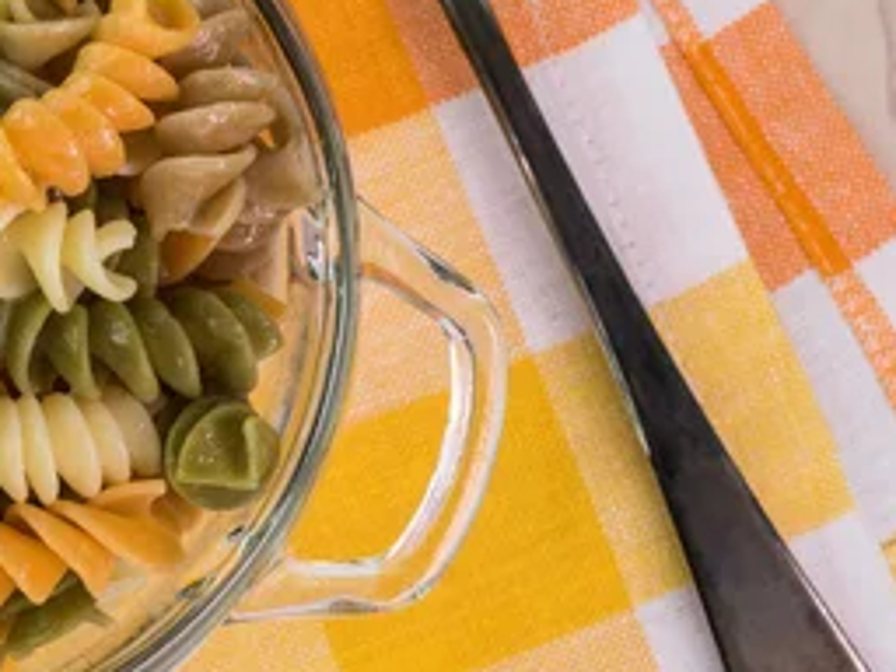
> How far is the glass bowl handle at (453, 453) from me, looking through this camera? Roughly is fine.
Approx. 51 centimetres
